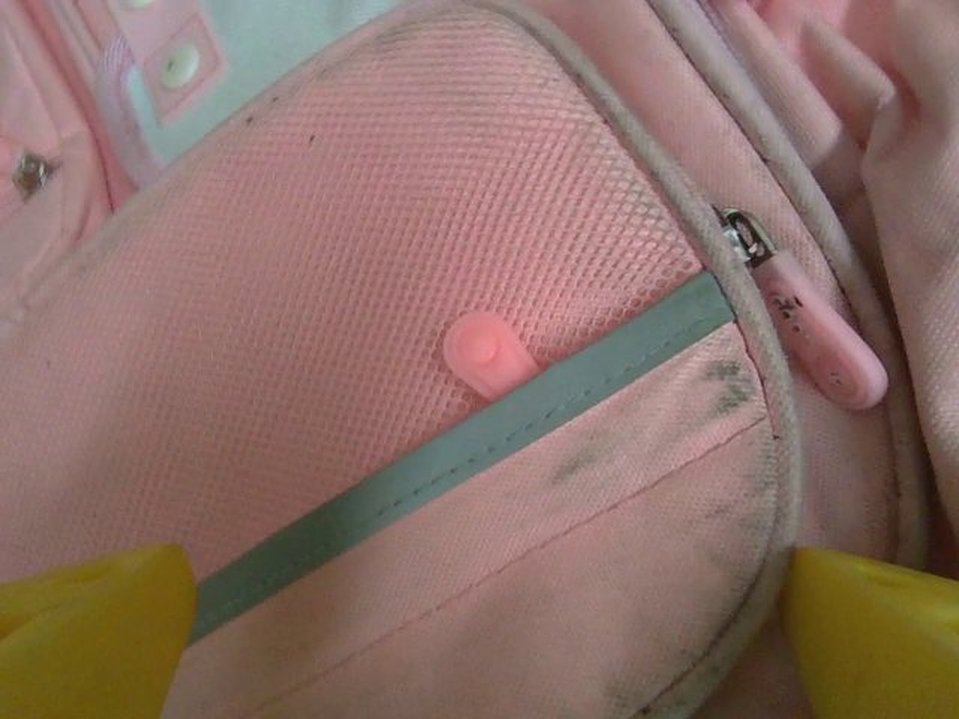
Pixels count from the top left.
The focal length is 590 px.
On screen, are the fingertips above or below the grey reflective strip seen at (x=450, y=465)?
Below.
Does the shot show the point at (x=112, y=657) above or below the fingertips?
Below.
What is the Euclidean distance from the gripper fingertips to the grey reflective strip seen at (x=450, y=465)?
Around 2.0 cm.
